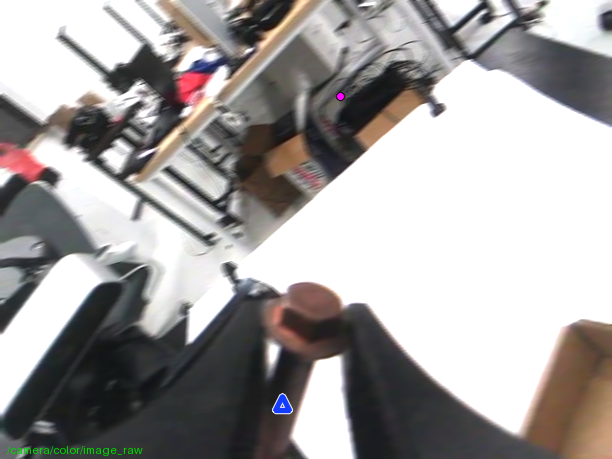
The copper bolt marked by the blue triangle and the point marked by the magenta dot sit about 9.7ft from each other.
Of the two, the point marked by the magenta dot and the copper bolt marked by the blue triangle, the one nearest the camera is the copper bolt marked by the blue triangle.
